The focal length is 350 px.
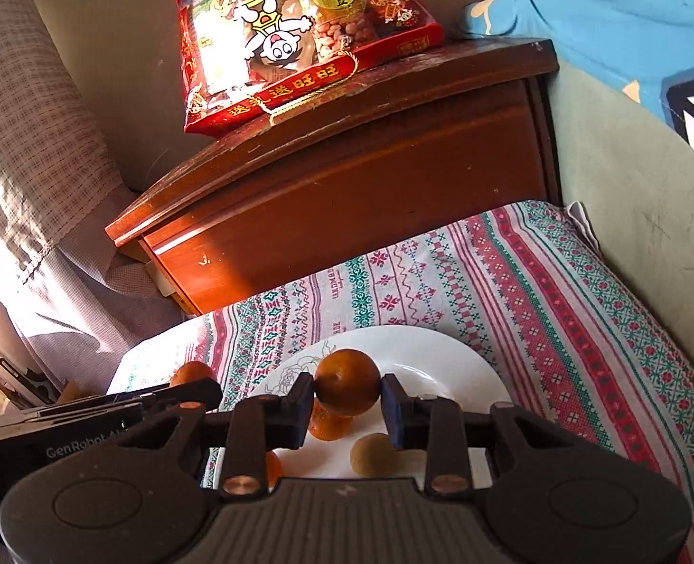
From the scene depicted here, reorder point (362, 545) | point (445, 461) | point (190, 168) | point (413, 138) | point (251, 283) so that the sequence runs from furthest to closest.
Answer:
point (251, 283) > point (190, 168) > point (413, 138) > point (445, 461) > point (362, 545)

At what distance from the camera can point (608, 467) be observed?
0.161 ft

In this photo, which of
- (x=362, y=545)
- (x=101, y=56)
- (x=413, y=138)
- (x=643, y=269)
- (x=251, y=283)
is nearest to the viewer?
(x=362, y=545)

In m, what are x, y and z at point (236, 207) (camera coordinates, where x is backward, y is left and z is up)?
(-0.332, 0.109, 0.074)

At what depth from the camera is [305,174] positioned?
31.0 centimetres

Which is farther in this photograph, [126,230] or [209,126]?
[209,126]

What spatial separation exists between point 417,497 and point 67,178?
698mm

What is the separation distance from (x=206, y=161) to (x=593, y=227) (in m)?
0.359

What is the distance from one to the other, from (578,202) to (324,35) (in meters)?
0.360

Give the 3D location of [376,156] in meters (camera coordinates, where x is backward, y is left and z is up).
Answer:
(-0.297, -0.026, 0.110)

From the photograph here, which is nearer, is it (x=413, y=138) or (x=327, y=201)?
(x=413, y=138)

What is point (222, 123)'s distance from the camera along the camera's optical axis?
493 mm

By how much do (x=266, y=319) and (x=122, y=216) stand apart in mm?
200

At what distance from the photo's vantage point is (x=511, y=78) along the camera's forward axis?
0.233m

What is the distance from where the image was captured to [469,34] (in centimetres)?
37.6

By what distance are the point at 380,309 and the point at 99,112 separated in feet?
2.671

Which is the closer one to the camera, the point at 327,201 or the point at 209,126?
the point at 327,201

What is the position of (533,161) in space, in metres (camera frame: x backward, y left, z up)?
(-0.290, -0.177, 0.117)

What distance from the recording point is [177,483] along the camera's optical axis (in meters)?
0.051

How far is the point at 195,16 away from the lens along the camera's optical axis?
39.4cm

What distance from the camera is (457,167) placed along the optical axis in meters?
0.300

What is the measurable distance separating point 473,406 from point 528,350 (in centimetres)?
5.8

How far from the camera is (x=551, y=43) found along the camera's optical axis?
207mm
